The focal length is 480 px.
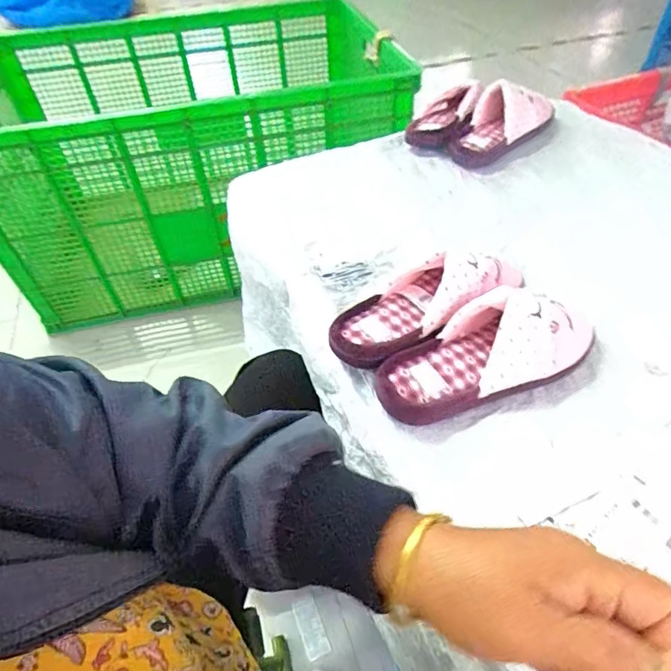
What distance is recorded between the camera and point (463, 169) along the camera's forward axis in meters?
0.751

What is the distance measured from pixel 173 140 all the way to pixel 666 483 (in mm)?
1017

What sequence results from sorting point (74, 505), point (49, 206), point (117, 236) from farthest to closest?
point (117, 236) > point (49, 206) > point (74, 505)

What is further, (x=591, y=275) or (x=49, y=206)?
(x=49, y=206)

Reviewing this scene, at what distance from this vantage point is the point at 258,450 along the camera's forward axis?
0.926ft

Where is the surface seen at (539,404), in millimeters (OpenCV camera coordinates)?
(195, 66, 455)

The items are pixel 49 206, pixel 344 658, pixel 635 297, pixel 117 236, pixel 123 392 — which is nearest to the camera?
pixel 123 392

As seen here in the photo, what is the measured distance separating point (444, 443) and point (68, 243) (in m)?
0.988

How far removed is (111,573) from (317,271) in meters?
0.411

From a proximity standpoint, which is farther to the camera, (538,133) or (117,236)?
(117,236)

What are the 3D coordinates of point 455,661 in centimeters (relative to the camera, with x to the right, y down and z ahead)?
(9.4, 25.5, 37.2)

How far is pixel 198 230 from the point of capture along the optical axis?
111.2 centimetres

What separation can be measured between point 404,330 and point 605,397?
7.99 inches

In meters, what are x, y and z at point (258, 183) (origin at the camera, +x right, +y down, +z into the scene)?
(-0.119, -0.233, 0.732)

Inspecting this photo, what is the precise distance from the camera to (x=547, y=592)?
20.7 cm

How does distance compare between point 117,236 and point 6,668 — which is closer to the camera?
point 6,668

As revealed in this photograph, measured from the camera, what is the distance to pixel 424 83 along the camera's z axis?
232.8 cm

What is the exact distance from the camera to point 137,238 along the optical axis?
1.107 metres

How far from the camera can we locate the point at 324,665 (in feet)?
2.486

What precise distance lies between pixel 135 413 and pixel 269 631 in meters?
0.658

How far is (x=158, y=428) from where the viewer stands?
286 millimetres

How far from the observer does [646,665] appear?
0.191 meters

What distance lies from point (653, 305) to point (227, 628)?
0.555 meters
